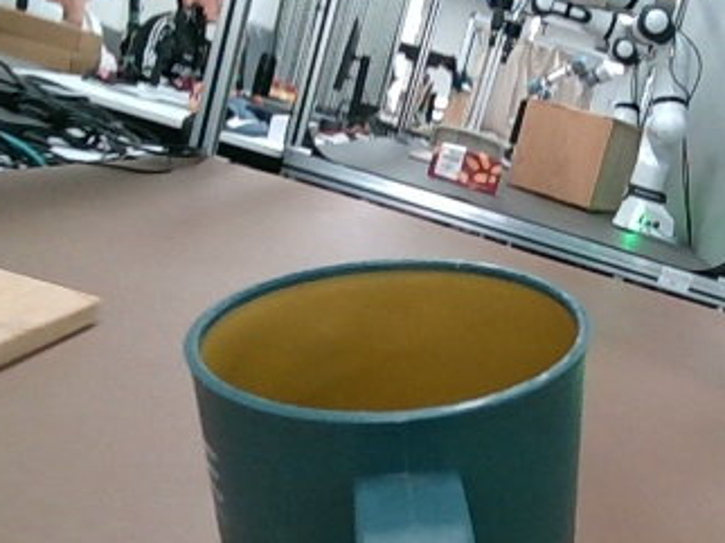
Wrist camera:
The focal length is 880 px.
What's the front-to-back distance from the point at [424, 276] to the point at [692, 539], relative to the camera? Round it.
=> About 1 foot.
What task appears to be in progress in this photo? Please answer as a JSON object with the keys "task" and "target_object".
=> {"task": "approaching or handling a mug", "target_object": "mug"}
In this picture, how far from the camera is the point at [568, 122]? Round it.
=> Looks like 10 feet.
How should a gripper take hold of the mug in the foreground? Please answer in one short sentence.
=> It should grasp the mug firmly by its handle and keep it upright.
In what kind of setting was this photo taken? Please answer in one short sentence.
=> It was taken in what appears to be a robotics laboratory or workshop.
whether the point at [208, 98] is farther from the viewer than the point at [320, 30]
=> No
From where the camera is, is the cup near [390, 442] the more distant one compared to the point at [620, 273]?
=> No
